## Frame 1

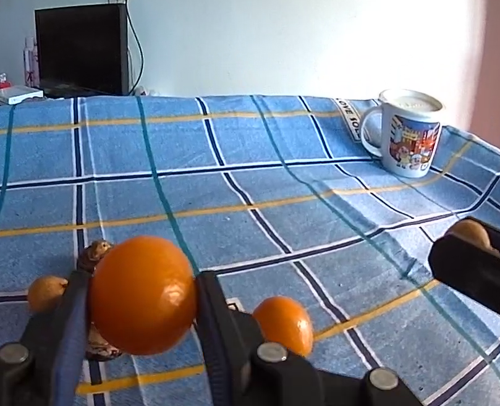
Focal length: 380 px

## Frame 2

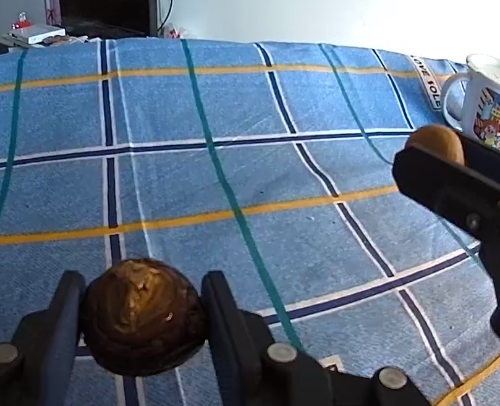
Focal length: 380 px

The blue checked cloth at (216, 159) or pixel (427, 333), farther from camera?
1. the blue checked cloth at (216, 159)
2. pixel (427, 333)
1

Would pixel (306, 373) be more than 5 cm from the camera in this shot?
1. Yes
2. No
1

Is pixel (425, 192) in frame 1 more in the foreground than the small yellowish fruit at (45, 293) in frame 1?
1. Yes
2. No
2

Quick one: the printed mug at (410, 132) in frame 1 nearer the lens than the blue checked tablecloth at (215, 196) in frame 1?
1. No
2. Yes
1

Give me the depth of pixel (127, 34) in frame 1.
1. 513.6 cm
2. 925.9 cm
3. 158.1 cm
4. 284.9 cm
3

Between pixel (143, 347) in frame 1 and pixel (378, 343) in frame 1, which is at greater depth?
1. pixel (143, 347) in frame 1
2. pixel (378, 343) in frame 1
2

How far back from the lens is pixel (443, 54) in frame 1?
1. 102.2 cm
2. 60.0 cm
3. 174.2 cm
1

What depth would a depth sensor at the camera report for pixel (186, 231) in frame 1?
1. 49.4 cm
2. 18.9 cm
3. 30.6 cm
3

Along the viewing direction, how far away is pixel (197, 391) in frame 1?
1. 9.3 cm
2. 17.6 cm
2

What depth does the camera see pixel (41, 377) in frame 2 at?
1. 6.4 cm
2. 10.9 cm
1

